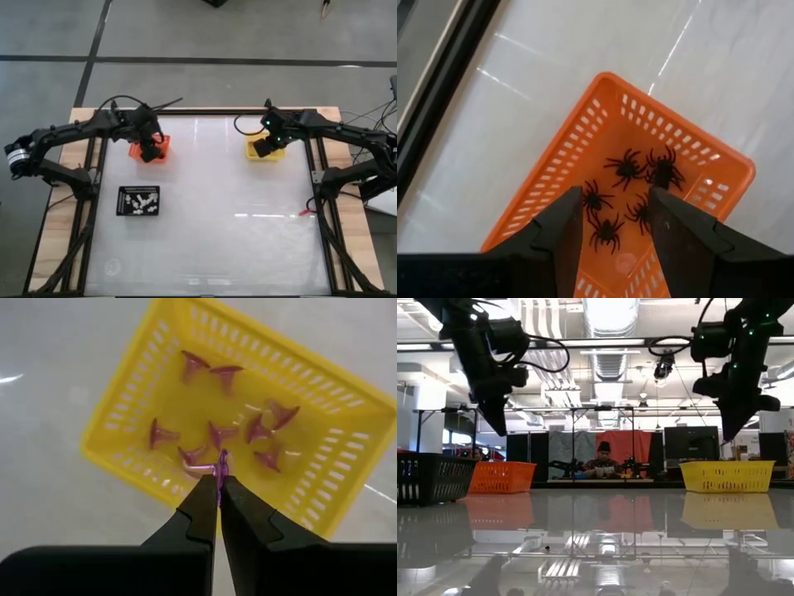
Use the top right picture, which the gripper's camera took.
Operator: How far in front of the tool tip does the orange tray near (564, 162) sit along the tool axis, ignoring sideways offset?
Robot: 9.3 centimetres.
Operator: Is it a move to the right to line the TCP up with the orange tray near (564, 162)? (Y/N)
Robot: N.
